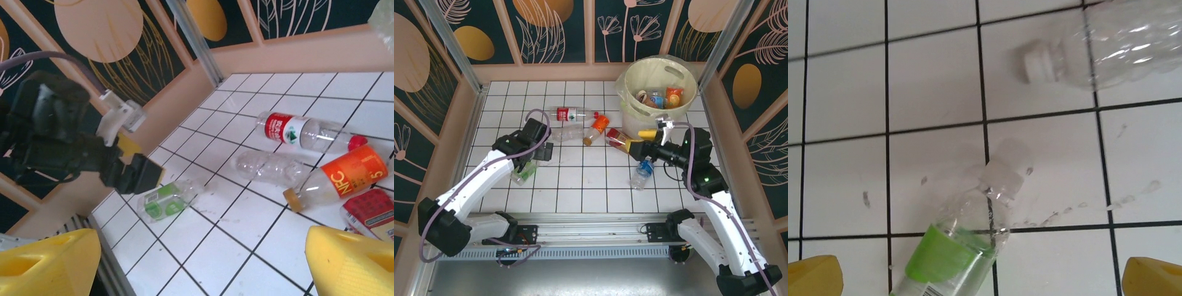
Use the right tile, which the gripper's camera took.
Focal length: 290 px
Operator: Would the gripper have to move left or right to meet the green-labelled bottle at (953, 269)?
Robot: left
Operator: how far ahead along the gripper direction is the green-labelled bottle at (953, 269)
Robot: 0.079 metres
